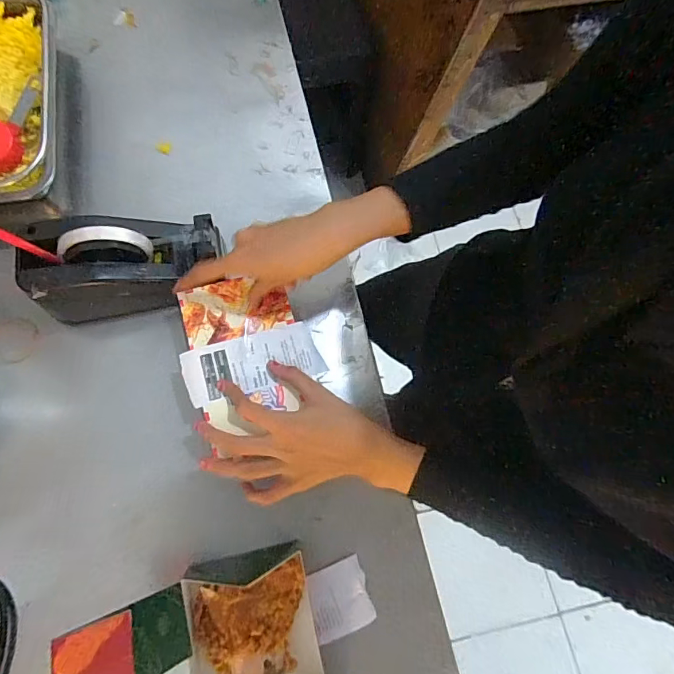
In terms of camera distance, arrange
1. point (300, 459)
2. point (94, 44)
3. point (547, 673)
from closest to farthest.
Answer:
1. point (300, 459)
2. point (94, 44)
3. point (547, 673)

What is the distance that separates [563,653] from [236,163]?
1.477 metres

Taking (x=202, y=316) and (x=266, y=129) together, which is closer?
(x=202, y=316)

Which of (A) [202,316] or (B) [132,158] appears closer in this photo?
(A) [202,316]

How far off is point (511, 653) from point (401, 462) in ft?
3.881

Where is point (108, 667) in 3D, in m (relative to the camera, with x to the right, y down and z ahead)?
(-0.157, 0.222, 0.311)

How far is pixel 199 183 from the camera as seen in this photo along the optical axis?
540 mm

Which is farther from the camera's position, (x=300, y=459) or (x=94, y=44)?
(x=94, y=44)

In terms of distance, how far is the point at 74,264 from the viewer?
0.393m

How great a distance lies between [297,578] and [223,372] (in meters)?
0.198

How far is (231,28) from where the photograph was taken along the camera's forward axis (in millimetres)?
598

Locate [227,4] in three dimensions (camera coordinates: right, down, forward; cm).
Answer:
(-16.5, -49.7, 60.9)

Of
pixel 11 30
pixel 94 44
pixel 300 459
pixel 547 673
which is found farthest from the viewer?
pixel 547 673

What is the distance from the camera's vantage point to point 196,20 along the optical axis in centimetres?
59.1

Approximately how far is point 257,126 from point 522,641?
1419 millimetres

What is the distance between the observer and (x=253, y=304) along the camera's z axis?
17.72 inches

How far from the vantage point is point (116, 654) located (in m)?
0.316

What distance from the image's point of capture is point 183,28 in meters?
0.580

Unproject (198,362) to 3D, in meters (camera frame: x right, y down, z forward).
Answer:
(-0.137, 0.023, 0.427)

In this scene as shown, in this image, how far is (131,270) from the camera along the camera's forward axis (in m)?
0.414

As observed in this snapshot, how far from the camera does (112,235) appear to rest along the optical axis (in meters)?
0.385

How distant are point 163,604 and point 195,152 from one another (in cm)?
48.4

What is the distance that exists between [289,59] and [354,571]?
626mm
